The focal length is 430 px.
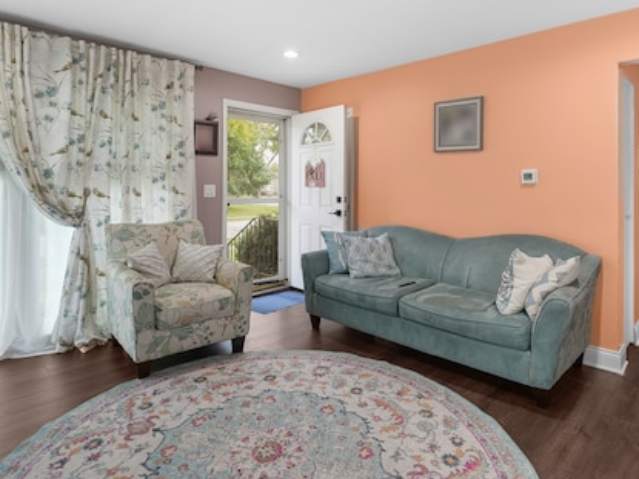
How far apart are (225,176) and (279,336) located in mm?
1799

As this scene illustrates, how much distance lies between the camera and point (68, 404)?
262 cm

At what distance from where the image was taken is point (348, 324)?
11.7ft

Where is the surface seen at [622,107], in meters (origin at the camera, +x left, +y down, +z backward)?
(-2.18, -0.95, -2.98)

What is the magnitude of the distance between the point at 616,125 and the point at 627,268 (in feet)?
3.83

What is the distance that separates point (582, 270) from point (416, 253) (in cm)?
136

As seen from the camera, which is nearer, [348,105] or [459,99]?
[459,99]

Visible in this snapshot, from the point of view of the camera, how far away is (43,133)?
3.31 metres

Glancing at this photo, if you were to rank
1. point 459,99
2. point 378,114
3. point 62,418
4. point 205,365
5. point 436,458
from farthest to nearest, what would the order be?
point 378,114, point 459,99, point 205,365, point 62,418, point 436,458

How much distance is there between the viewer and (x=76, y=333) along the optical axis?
3534 millimetres

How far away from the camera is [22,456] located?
2105 millimetres

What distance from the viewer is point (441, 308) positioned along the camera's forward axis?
2.89m

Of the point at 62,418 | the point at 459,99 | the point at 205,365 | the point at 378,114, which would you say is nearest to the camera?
the point at 62,418

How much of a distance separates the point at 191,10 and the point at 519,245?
2904 mm

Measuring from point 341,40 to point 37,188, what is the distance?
2.59 m

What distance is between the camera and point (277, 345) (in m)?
3.49

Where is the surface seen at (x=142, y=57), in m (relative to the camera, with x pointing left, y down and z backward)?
(1.51, -1.57, -3.74)

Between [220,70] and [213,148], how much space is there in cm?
81

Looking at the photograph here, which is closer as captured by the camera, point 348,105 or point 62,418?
point 62,418

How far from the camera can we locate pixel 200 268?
3.46 m

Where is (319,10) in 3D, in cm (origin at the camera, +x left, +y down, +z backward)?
(-1, -157, -291)

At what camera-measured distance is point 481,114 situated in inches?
140

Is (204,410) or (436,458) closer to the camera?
(436,458)
